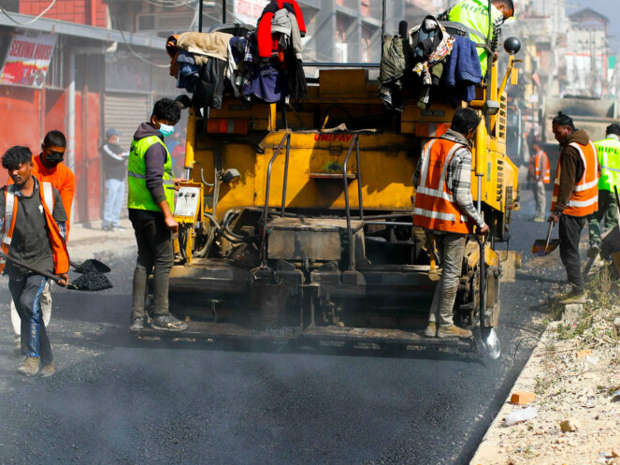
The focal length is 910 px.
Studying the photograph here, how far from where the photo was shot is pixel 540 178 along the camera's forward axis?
53.7 feet

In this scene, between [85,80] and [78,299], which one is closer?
[78,299]

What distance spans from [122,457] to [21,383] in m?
1.73

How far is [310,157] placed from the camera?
7.27m

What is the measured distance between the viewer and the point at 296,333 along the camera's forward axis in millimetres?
6330

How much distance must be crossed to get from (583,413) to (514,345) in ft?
6.94

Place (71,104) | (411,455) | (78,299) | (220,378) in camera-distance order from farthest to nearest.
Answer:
(71,104), (78,299), (220,378), (411,455)

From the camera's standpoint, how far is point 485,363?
6.42 m

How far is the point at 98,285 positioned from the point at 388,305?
2074 millimetres

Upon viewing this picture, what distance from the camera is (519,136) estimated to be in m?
25.4

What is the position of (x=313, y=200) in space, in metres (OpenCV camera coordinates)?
(0.03, -0.25, 7.28)

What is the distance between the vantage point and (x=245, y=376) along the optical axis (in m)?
6.06

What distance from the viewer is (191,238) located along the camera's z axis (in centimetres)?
697

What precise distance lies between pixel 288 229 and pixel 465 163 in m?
1.31

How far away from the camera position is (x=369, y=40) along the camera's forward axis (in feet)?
104

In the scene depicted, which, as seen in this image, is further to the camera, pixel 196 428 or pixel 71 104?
pixel 71 104

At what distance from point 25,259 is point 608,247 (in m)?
6.29

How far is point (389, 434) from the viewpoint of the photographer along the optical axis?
4.88 meters

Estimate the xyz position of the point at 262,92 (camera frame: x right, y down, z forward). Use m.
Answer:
(-0.36, -1.07, 6.96)

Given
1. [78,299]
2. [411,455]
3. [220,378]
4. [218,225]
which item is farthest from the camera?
[78,299]

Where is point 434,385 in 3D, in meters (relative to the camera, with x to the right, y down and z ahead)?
(0.80, 0.99, 5.84)

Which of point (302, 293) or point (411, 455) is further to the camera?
point (302, 293)

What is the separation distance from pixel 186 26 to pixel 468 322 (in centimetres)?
1611
